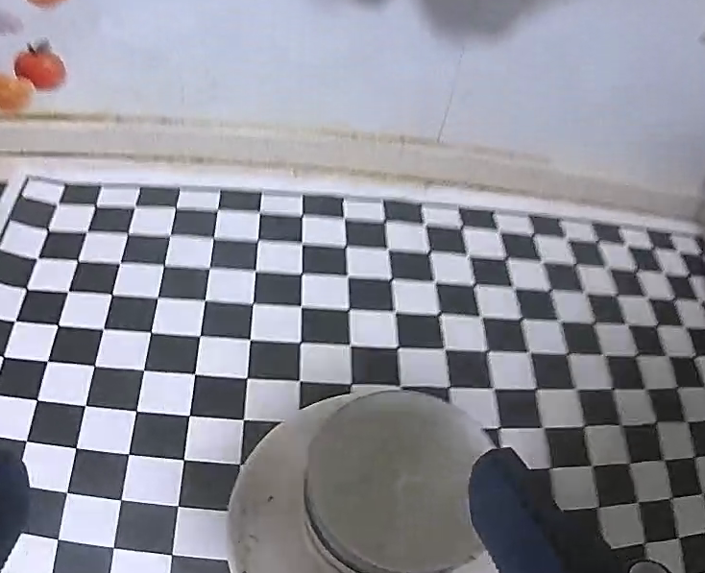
Pixel x=406, y=19 sits 54.0cm from the camera.
Seen from the camera, pixel x=329, y=295 lies at a depth of 57.4cm.
The z-distance from the camera to pixel x=366, y=289 is 58.8cm.
Pixel x=658, y=163 is farther from the camera than pixel x=164, y=299 by 14.0cm.
Of pixel x=542, y=139 and pixel x=698, y=19, the shallower in depth is pixel x=698, y=19.
